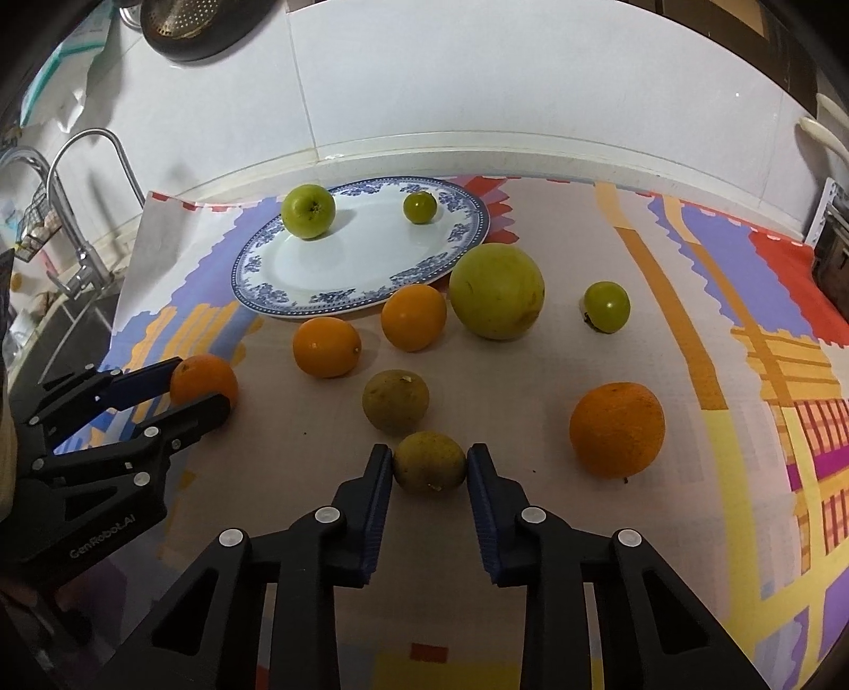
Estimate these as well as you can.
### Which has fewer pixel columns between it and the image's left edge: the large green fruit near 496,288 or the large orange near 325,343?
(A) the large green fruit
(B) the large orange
B

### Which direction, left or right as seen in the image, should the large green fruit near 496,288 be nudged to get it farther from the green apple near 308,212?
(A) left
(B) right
B

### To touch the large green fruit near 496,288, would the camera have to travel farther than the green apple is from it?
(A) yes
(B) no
B

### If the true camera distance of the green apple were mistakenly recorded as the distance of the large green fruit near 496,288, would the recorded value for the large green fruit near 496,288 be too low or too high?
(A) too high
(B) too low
A

